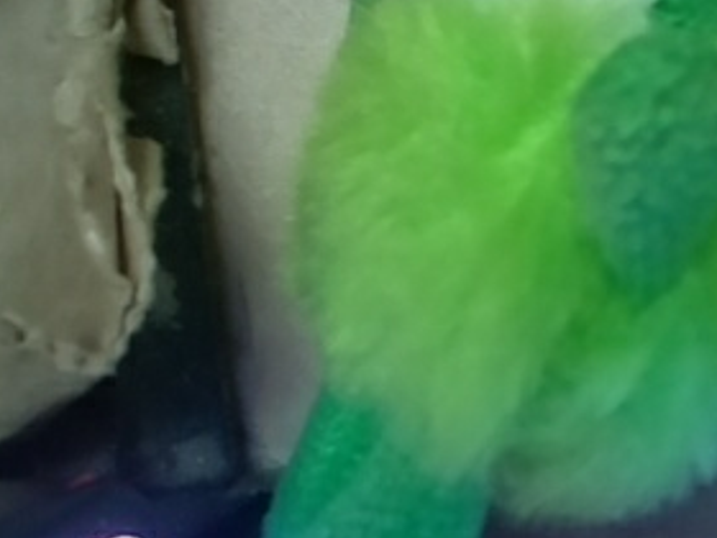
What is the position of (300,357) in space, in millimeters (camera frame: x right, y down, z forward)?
(-6, 9, 87)

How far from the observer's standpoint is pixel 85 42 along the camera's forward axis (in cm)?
8.2

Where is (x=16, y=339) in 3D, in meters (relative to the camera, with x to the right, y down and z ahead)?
(-0.033, 0.007, 0.086)

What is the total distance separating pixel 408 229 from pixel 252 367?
0.121 feet

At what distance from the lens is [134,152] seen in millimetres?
80

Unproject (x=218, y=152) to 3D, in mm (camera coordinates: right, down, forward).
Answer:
(-15, -12, 89)

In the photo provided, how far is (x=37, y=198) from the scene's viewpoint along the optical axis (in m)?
0.089

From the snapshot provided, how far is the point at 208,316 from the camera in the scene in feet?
0.285

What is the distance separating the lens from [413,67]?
0.058m

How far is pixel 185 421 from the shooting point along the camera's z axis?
86 millimetres

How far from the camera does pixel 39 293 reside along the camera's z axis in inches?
3.38

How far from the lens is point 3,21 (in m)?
0.093

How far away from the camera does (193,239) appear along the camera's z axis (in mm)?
86
